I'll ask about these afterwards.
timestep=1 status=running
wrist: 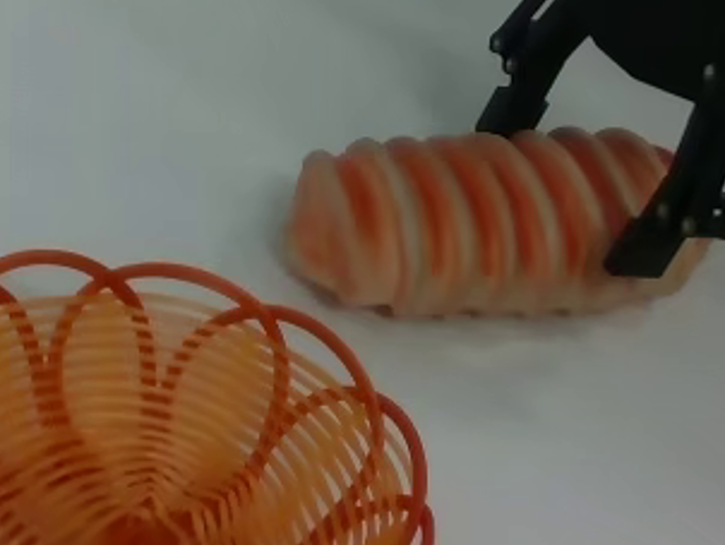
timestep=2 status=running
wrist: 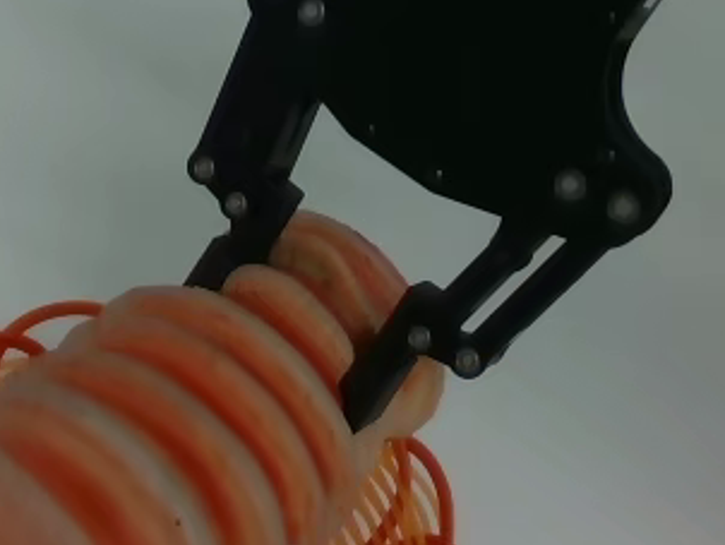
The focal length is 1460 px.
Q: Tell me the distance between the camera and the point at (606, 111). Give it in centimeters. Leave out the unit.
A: 22
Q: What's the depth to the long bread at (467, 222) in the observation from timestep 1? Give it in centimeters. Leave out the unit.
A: 41
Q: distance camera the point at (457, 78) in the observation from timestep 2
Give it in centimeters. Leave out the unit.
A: 23
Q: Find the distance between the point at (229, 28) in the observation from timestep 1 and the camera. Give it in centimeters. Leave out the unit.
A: 51
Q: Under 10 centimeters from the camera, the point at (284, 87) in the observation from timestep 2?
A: No
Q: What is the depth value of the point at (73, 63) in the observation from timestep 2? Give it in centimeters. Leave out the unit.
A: 48
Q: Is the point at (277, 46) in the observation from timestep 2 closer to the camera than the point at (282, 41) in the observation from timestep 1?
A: Yes
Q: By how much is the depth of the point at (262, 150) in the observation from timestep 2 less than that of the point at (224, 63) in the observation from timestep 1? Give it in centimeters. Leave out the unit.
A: 25
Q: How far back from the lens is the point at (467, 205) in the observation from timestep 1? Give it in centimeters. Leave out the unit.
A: 41
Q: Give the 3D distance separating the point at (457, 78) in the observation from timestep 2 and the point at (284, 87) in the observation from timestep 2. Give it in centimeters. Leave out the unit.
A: 3
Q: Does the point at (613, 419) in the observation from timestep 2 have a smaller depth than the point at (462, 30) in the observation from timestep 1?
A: Yes
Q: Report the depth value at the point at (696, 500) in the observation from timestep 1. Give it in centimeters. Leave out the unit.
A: 42
